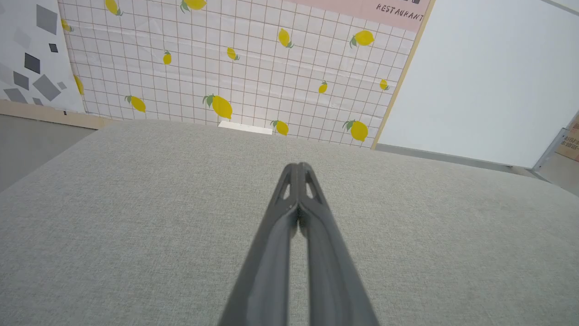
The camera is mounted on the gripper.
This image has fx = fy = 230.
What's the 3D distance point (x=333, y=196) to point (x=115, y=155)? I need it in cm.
It comes to 31.7 centimetres.
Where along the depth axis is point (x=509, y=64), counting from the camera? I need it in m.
Around 0.968 metres.
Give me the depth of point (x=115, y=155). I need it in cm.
Approximately 31.6 centimetres.
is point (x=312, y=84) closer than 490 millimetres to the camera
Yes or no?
no
